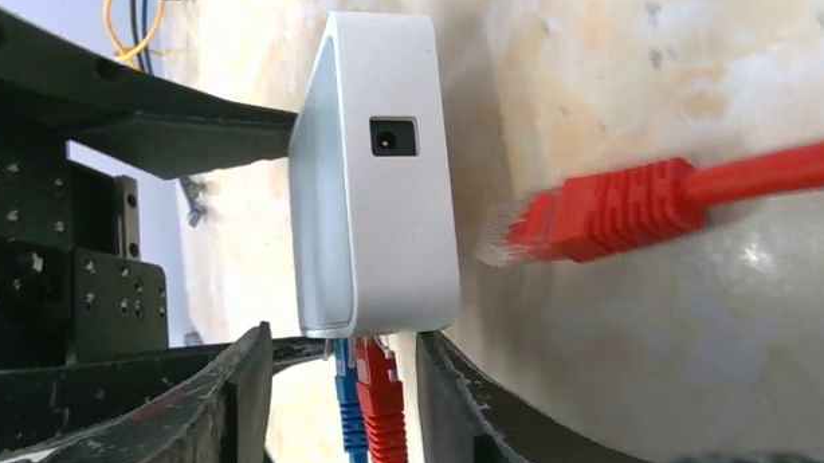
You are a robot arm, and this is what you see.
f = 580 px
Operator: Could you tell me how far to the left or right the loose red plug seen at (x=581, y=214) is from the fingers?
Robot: Maybe 4.2 cm to the right.
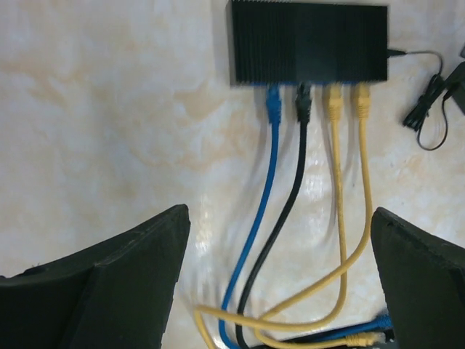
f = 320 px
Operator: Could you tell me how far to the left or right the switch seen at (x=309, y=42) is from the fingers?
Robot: Maybe 2.6 cm to the right.
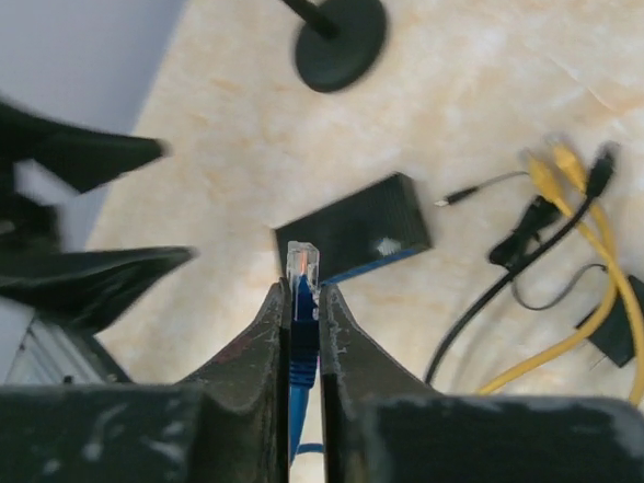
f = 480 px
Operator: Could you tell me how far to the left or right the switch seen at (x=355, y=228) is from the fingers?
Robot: Maybe 3.3 cm to the right.
